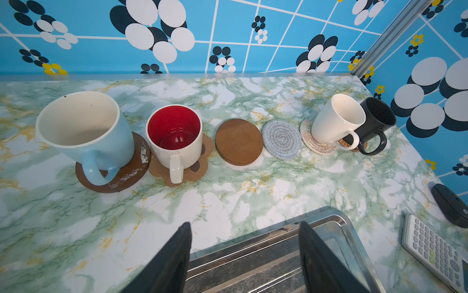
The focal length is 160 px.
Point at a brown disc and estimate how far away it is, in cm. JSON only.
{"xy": [238, 139], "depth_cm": 37.3}
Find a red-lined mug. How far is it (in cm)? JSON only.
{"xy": [174, 126], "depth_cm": 32.3}
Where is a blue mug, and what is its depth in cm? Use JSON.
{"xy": [82, 124], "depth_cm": 24.8}
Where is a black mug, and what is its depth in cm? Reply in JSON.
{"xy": [368, 130], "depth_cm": 39.5}
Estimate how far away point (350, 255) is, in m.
0.31
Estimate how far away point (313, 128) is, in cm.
42.0
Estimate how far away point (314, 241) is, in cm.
7.7
